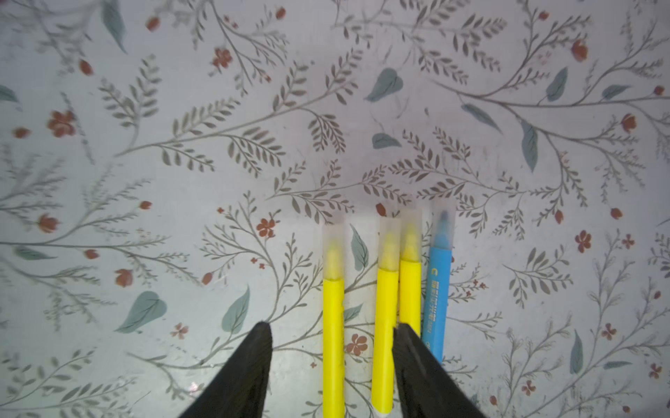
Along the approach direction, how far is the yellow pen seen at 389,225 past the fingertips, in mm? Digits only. 85
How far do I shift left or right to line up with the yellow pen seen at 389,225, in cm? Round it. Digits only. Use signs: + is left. -4
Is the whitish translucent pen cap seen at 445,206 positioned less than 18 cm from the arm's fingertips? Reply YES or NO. YES.
